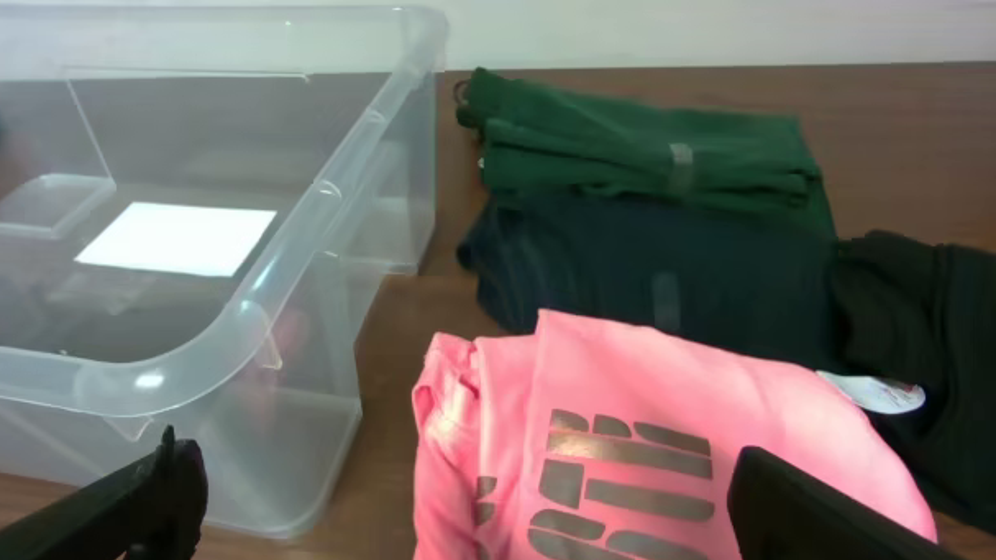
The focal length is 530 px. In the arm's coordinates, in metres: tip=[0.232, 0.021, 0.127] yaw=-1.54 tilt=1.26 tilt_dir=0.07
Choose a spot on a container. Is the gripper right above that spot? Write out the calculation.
Container: at (192, 145)
Where the gripper would land: below the picture
Offset right in the picture ~ -0.215 m
Offset up in the picture ~ 0.317 m
Picture right, in the arm's axes = (cos(yaw), sin(yaw)) = (cos(-1.54), sin(-1.54)) = (0.031, -1.000)
Picture up, in the arm's axes = (-sin(yaw), cos(yaw)) = (1.000, 0.031)
Move = offset right * picture right + offset up * picture up = -0.215 * (0.031, -1.000) + 0.317 * (1.000, 0.031) = (0.310, 0.225) m
New position = tip + move = (0.232, 0.021) + (0.310, 0.225) = (0.542, 0.246) m
Distance to move = sqrt(0.310**2 + 0.225**2) = 0.383 m
Lined up (within 0.02 m)? 0.383 >= 0.02, so no
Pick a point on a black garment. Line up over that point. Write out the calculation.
Black garment: at (706, 273)
Where the gripper would land: below the picture
Offset right in the picture ~ 0.118 m
Offset up in the picture ~ 0.172 m
Picture right, in the arm's axes = (cos(yaw), sin(yaw)) = (cos(-1.54), sin(-1.54)) = (0.031, -1.000)
Picture up, in the arm's axes = (-sin(yaw), cos(yaw)) = (1.000, 0.031)
Move = offset right * picture right + offset up * picture up = 0.118 * (0.031, -1.000) + 0.172 * (1.000, 0.031) = (0.176, -0.113) m
New position = tip + move = (0.232, 0.021) + (0.176, -0.113) = (0.408, -0.092) m
Distance to move = sqrt(0.176**2 + (-0.113)**2) = 0.209 m
Lined up before the move (within 0.02 m)? 0.209 >= 0.02, so no
